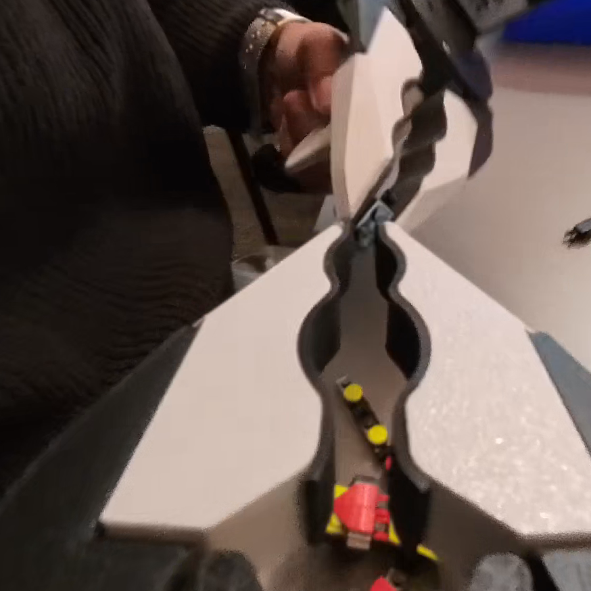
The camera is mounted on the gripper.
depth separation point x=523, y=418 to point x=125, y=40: 17.8 cm
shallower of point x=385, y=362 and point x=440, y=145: Point x=440, y=145
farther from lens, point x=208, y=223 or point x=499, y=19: Point x=208, y=223
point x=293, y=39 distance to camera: 27.1 cm
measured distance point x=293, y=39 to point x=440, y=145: 12.1 cm
